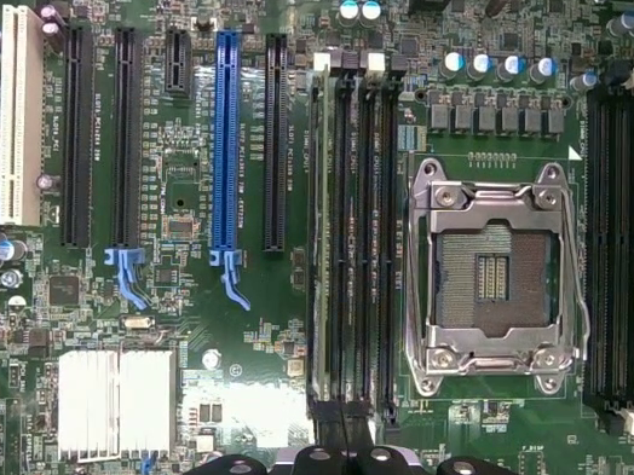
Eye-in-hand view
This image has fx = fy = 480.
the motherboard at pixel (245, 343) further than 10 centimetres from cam Yes.
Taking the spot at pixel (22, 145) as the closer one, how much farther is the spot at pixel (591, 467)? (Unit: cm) 2.8 centimetres.
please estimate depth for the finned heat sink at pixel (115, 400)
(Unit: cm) 19.3 centimetres.
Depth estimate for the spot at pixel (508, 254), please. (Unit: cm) 20.8 centimetres.
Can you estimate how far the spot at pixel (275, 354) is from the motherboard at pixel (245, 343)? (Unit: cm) 1.4 centimetres.
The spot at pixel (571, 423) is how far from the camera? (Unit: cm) 21.2 centimetres.
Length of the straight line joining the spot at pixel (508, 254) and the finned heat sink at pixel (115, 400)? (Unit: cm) 17.7 centimetres.
